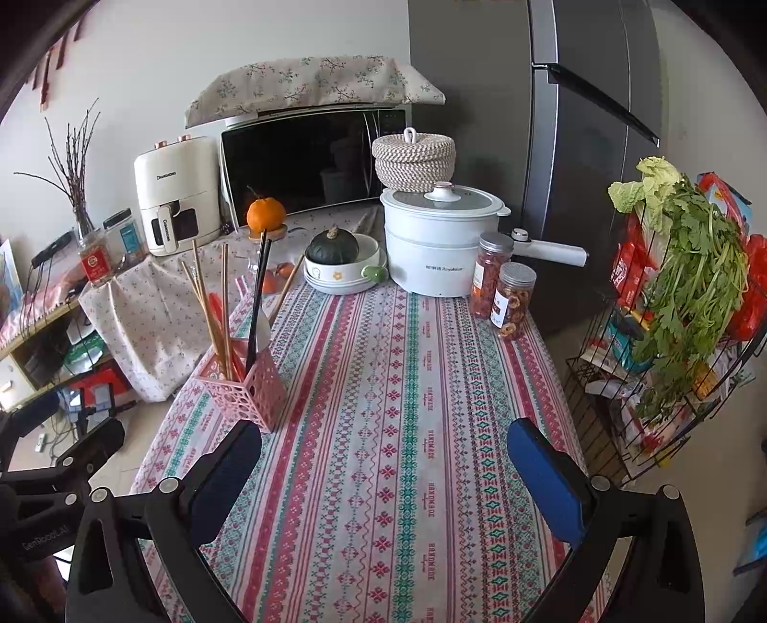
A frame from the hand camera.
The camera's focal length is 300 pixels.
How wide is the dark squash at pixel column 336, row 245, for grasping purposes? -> 9.7 centimetres.
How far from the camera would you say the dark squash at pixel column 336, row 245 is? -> 52.9 centimetres.
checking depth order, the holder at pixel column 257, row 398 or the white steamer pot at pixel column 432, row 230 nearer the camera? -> The holder.
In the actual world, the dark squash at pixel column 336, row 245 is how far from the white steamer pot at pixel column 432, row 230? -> 18.5 centimetres.
